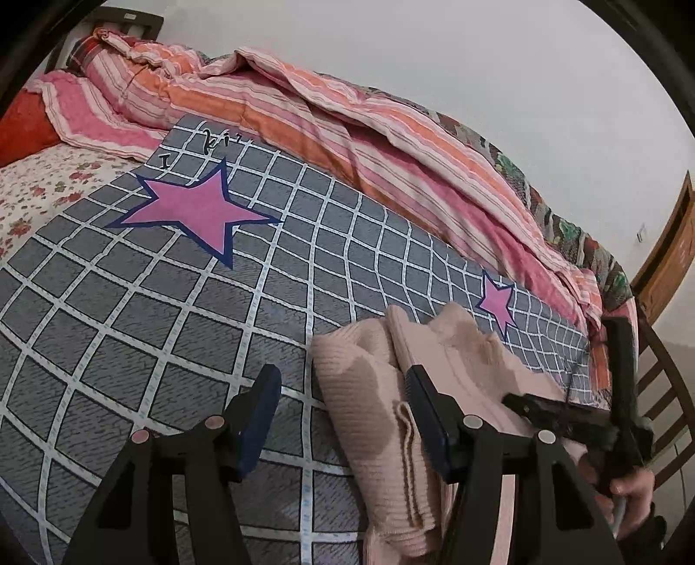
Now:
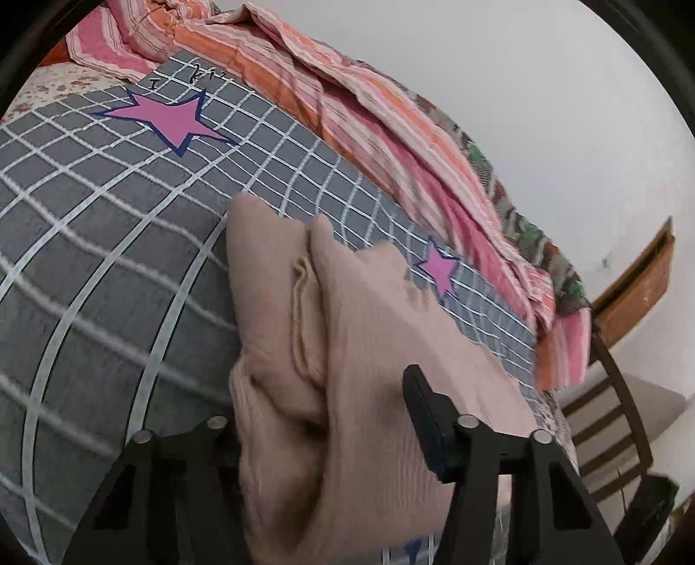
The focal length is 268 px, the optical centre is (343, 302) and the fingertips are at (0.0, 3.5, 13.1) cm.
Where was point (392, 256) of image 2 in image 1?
[459, 316]
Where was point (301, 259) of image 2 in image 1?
[403, 406]
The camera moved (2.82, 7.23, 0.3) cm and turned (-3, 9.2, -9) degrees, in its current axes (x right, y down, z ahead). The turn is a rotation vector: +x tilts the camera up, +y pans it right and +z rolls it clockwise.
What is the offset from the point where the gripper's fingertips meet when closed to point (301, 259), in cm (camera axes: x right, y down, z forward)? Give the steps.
In image 1: (403, 406)
Lens distortion: small
Corrected for the turn = (403, 406) rotated by (3, -9.2, 9) degrees = (343, 393)
Disparity in y = 393 - 259 = 134 px
Pixels from centre = 393 - 302 = 91 px
Depth = (focal length * move down - pixels from centre * move ahead) / disparity = (268 * 7.23 - 91 * 0.3) / 134 = (1937.64 - 27.3) / 134 = 1910.34 / 134 = 14.3 cm
Right of the camera = (x - centre x) * depth / focal length = (301 - 343) * 14.3 / 268 = -2.2 cm
Down from the camera = (y - centre y) * depth / focal length = (259 - 302) * 14.3 / 268 = -2.3 cm
Offset = (right, down, depth) - fingertips = (-2.2, -2.3, 14.3) - (0.0, 3.5, 13.1) = (-2.2, -5.8, 1.2) cm
Between the fingers? no
